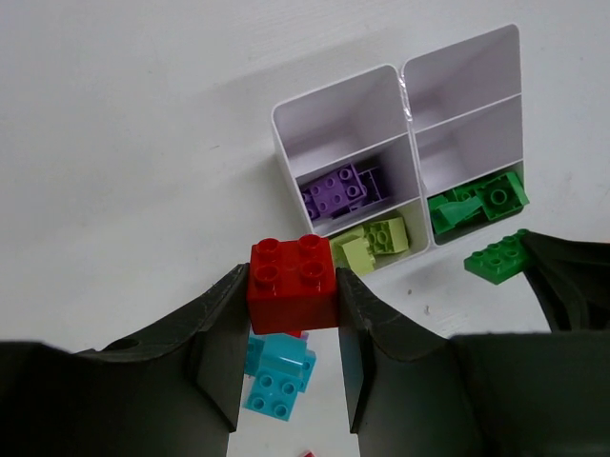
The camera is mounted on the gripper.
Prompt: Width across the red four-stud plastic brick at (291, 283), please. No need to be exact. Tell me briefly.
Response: Somewhere near 31 millimeters.

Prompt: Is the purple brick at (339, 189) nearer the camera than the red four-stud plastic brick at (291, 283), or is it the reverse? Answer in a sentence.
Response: The red four-stud plastic brick sits closer.

